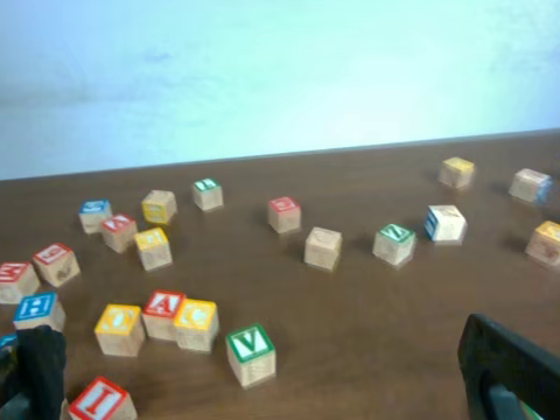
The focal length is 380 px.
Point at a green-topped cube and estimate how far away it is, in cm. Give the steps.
Pixel: (251, 349)
Opposite edges: (241, 329), (262, 380)
Apparent size = sqrt((262 - 241)^2 + (380 - 329)^2) = 55 px
Real size: about 4.3 cm
Distance = focal length * real size / apparent size = 380 * 4.3 / 55 = 29.7 cm
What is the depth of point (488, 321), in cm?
8.5
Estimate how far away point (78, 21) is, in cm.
50.1
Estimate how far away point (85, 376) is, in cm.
30.9
